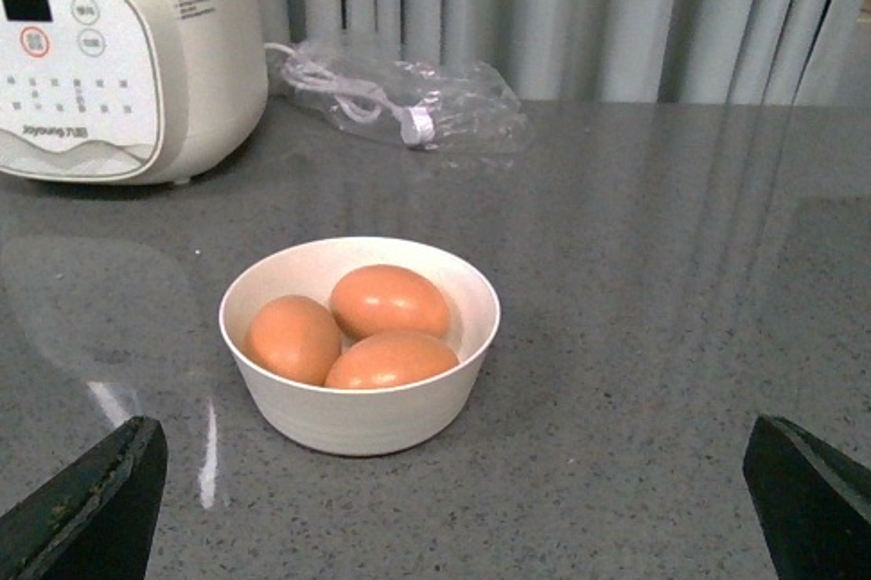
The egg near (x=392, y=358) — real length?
4.9 centimetres
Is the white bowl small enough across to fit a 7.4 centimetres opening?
No
